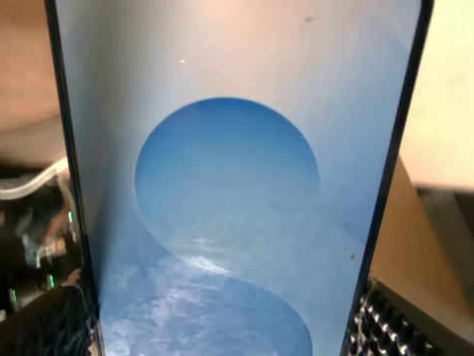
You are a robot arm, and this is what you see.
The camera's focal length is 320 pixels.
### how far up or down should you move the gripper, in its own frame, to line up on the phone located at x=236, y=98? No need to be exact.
up by 0.06 m

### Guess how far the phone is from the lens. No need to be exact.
roughly 0.07 m

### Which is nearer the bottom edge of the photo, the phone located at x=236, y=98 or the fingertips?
the fingertips

